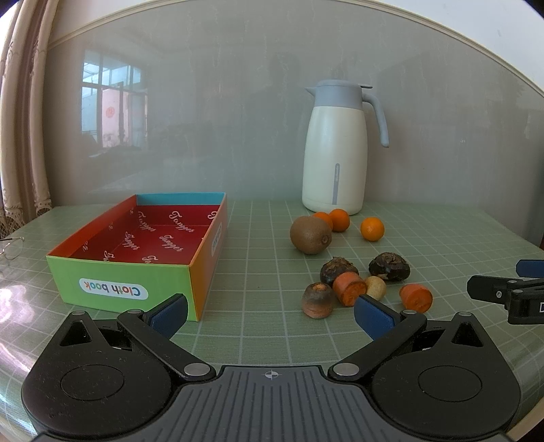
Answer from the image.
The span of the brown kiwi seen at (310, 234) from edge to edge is 6 centimeters.
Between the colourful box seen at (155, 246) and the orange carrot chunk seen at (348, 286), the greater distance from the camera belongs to the colourful box.
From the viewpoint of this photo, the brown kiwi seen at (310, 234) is 32 centimeters away.
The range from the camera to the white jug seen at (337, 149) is 44 centimeters.
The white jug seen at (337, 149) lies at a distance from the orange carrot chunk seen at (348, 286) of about 30 centimeters.
